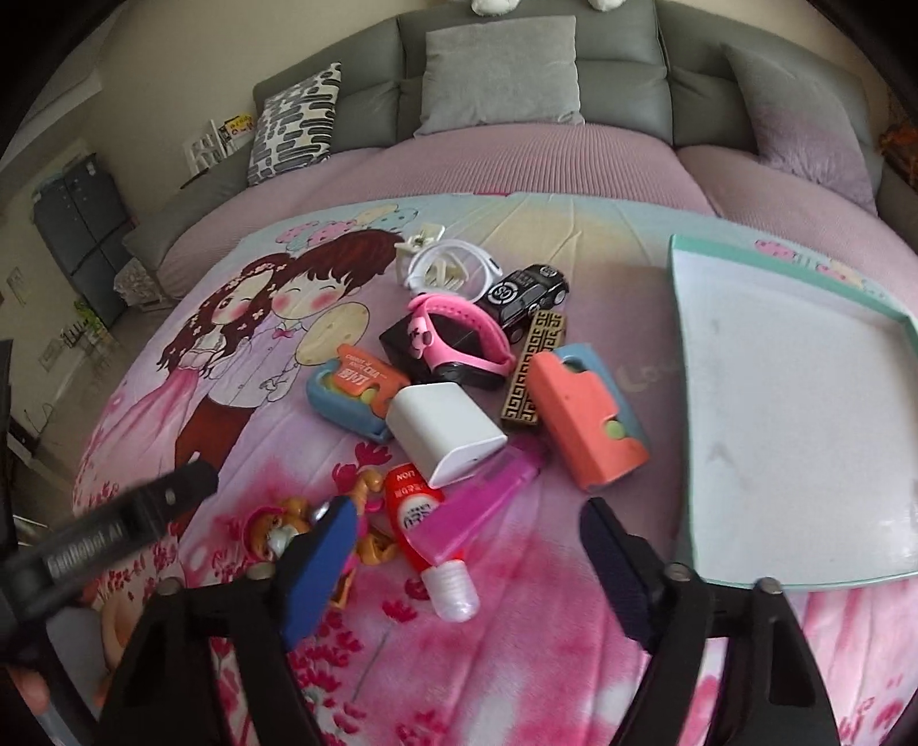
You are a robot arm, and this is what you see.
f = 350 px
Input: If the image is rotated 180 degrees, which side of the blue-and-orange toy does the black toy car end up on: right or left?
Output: left
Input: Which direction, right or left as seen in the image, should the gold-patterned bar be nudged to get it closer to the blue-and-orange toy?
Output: left
